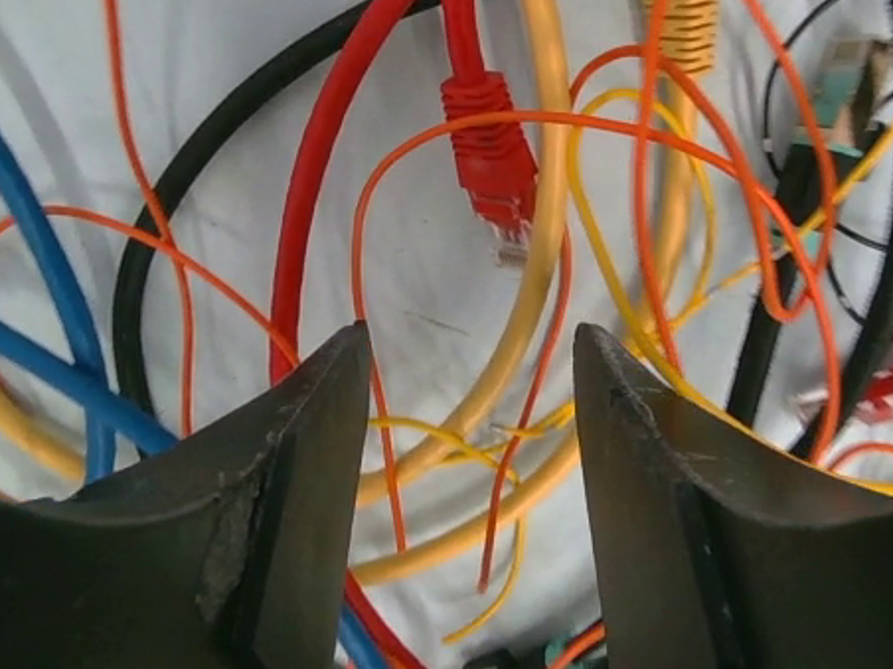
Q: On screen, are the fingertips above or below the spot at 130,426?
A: above
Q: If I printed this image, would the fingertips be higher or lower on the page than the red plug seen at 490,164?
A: lower
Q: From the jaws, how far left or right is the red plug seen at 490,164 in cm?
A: 0.4 cm to the right
